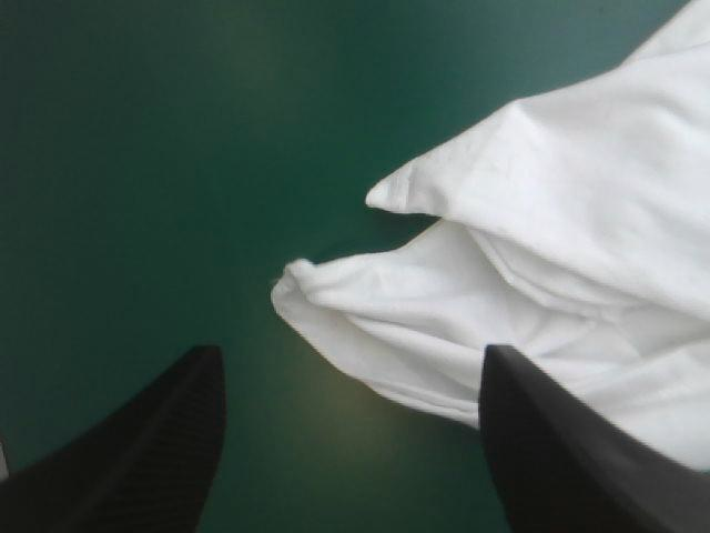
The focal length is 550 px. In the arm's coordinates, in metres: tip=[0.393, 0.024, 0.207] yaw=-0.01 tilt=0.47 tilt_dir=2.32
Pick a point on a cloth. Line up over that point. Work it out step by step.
Cloth: at (566, 252)
Where the gripper would land: (448, 304)
Error right in the picture ≈ 0.046 m
Error up in the picture ≈ 0.022 m
Picture right, in the arm's axes = (cos(yaw), sin(yaw)) = (cos(-0.01), sin(-0.01)) = (1.000, -0.010)
Picture up, in the arm's axes = (-sin(yaw), cos(yaw)) = (0.010, 1.000)
Move = error right * picture right + error up * picture up = 0.046 * (1.000, -0.010) + 0.022 * (0.010, 1.000) = (0.046, 0.022) m
Target = tip + move = (0.393, 0.024) + (0.046, 0.022) = (0.439, 0.046) m
Length of the move = sqrt(0.046^2 + 0.022^2) = 0.051 m
Already lined up (within 0.02 m)? 0.051 >= 0.02, so no
